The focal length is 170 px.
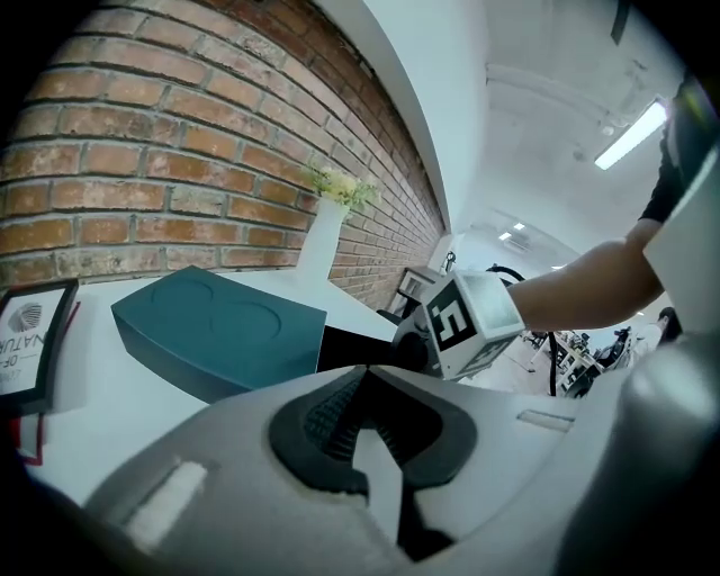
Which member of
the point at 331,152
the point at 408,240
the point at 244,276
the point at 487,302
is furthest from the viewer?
the point at 408,240

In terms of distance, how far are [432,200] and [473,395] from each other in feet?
5.502

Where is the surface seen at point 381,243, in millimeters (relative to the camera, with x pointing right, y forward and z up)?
(111, 990, 238)

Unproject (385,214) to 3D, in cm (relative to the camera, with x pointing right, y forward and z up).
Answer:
(11.7, 86.1, 36.8)

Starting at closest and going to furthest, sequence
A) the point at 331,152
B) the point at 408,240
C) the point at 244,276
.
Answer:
the point at 244,276, the point at 331,152, the point at 408,240

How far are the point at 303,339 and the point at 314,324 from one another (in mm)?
35

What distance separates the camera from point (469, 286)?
133mm

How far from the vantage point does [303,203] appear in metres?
0.449

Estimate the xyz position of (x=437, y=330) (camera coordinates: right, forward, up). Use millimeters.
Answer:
(74, 159, -47)

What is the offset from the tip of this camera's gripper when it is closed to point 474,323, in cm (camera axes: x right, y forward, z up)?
(7.8, 0.7, 2.2)

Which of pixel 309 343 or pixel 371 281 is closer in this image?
pixel 309 343

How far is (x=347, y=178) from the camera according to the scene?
0.355 meters

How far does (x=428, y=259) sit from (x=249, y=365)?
8.762ft

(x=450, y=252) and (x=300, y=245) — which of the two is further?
(x=450, y=252)

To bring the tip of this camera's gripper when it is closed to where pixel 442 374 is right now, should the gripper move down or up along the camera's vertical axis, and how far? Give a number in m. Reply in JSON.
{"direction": "down", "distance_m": 0.052}

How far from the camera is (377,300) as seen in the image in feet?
4.680

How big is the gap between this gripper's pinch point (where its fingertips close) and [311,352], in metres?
0.088

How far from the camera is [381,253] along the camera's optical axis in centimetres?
105.6

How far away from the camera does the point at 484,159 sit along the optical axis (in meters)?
2.028

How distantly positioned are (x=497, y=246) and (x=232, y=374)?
5.571 metres

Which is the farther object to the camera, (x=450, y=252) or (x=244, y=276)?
(x=450, y=252)

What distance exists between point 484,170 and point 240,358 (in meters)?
3.403

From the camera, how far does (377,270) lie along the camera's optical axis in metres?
1.118

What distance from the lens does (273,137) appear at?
28.8 cm

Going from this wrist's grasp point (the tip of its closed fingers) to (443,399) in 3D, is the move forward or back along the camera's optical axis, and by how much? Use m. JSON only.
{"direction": "back", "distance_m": 0.050}

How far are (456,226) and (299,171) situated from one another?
8.603 ft

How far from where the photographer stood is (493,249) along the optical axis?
4.042m
